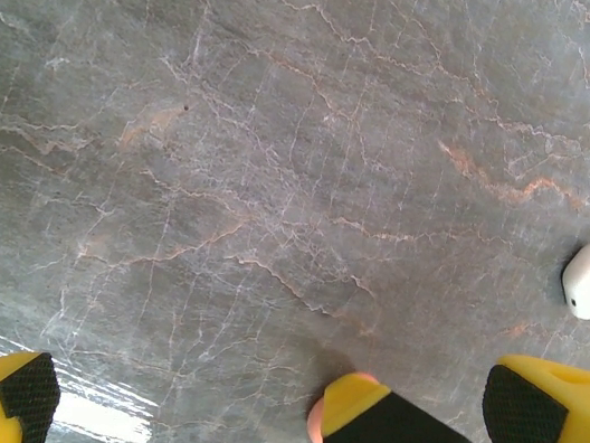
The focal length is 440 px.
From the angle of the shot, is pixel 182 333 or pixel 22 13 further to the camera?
pixel 182 333

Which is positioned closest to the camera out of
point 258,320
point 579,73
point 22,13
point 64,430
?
point 22,13

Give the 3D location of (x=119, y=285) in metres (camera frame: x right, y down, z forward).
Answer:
(-0.062, 0.023, 0.151)

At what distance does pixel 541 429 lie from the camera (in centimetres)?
7.8

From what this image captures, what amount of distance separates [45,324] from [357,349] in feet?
0.502

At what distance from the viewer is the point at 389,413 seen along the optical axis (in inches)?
7.28

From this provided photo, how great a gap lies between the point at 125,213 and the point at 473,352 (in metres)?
0.257

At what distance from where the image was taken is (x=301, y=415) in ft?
0.745

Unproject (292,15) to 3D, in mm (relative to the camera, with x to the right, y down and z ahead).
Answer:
(-1, -74, 156)

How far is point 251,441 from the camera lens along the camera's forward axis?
21.3cm

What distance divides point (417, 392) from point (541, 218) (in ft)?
0.460

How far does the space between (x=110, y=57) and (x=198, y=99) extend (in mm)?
31

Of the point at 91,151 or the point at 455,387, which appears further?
the point at 455,387

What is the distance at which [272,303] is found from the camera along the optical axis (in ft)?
0.633

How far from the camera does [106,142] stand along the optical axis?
0.439ft

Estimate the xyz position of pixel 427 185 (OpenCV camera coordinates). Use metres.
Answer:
(0.066, -0.018, 0.226)

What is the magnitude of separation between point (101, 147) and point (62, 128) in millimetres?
13

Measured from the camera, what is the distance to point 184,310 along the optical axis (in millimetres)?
169

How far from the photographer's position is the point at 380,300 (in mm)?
234

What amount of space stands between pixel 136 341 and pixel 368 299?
11.7cm

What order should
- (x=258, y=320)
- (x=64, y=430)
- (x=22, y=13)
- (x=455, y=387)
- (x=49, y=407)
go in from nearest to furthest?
(x=49, y=407), (x=22, y=13), (x=64, y=430), (x=258, y=320), (x=455, y=387)

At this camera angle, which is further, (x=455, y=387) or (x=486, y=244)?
(x=455, y=387)

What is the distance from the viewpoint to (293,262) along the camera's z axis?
192mm
